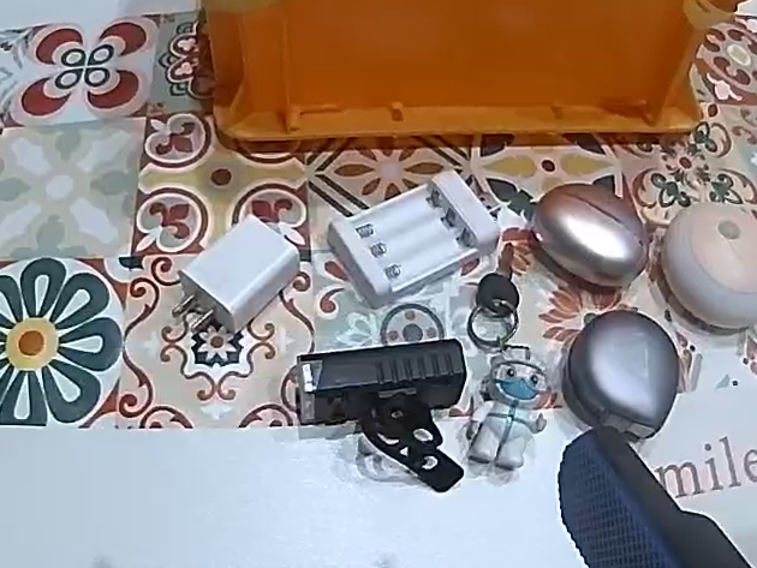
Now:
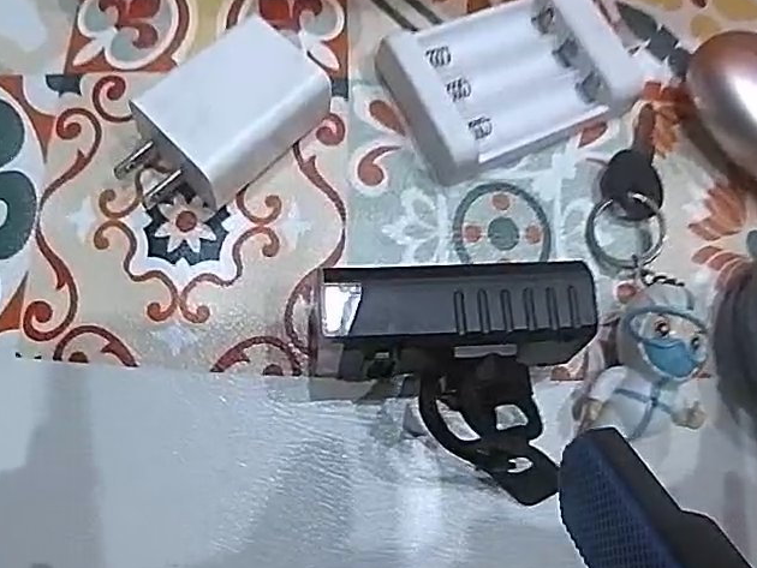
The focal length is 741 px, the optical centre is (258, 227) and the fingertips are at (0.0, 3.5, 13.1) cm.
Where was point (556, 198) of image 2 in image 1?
[446, 309]
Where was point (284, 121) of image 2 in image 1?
[272, 279]
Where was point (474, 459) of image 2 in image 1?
[402, 462]
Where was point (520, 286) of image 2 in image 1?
[416, 355]
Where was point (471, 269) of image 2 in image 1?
[387, 349]
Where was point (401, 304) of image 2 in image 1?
[345, 371]
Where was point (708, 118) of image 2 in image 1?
[548, 246]
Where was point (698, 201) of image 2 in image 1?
[546, 299]
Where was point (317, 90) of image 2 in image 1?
[291, 259]
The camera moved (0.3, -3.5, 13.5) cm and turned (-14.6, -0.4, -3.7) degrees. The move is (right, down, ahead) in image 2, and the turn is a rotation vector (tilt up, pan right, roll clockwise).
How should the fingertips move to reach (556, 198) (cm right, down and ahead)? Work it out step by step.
Match in image 1: (446, 309)
Lens distortion: too large to triangulate
Depth ~ 21.2 cm
Right of the camera ~ 9.1 cm
Down from the camera ~ -0.9 cm
From the fingertips = (right, down, depth) - fingertips = (9.1, -0.9, 21.2) - (0.0, 3.5, 13.1) = (9.1, -4.4, 8.1) cm
Would closing now pinch that exact spot? no
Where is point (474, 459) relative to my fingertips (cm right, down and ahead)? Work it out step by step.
Match in image 1: (402, 462)
Lens distortion: large, but it has little effect on this depth
Corrected for the turn = (402, 462) rotated by (14.6, 0.4, 3.7) degrees = (392, 274)
Parallax in y = 274 - 459 = -185 px
Pixels from centre = 274 - 227 = 47 px
Depth = (focal length * move down - pixels from centre * move ahead) / parallax = (741 * (-3.5) - 47 * 13.5) / (-185) = (-2593.5 - 634.5) / (-185) = -3228 / (-185) = 17.4 cm
Right of the camera ~ 5.4 cm
Down from the camera ~ 5.8 cm
From the fingertips = (right, down, depth) - fingertips = (5.4, 5.8, 17.4) - (0.0, 3.5, 13.1) = (5.4, 2.3, 4.3) cm
Would closing now pinch that exact spot? no
